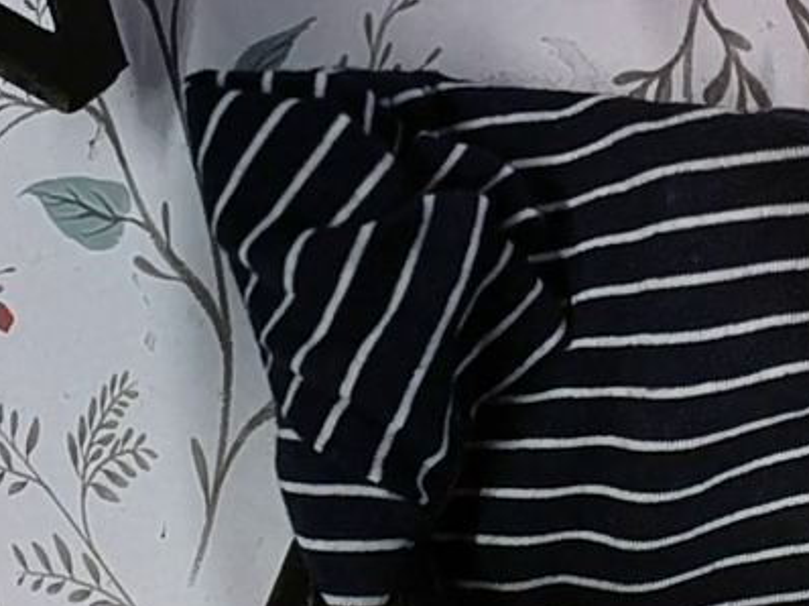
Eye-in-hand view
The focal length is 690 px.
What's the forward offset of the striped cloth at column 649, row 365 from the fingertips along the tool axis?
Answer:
around 0.006 m
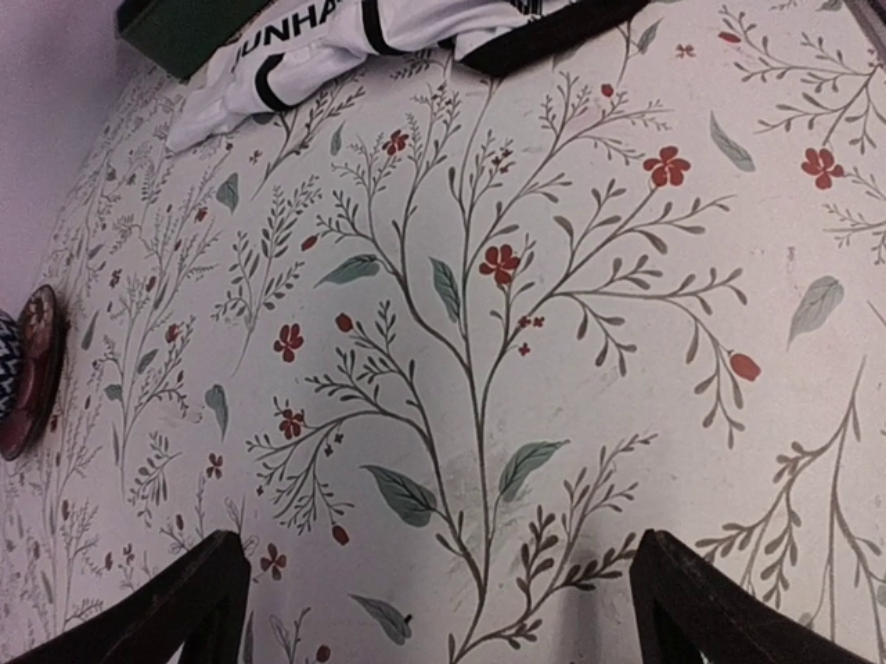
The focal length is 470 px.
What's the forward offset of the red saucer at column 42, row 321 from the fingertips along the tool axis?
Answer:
around 0.229 m
